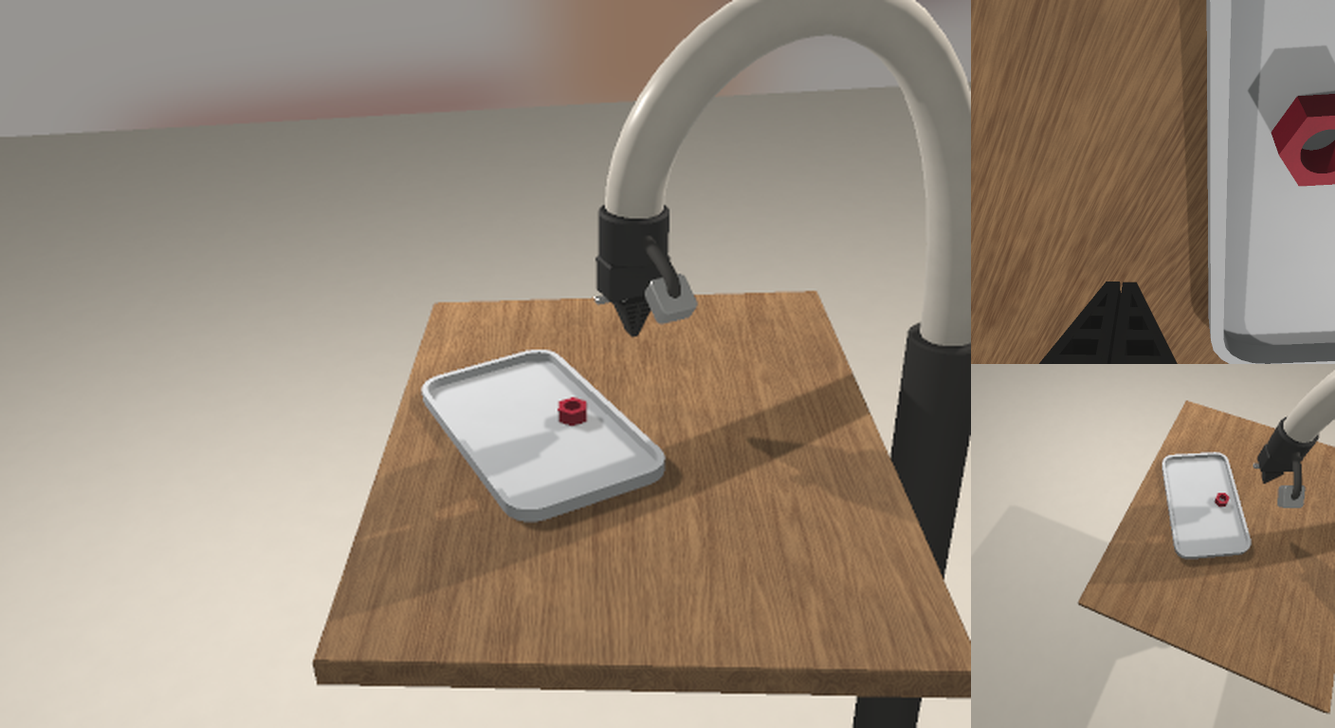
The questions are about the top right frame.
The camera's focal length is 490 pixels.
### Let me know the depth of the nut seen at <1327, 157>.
around 7.8 in

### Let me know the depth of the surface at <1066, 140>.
around 8.2 in

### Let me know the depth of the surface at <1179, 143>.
around 8.2 in

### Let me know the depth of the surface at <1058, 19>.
around 7.0 in

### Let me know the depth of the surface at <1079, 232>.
around 9.4 in

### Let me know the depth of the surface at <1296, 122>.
around 7.2 in

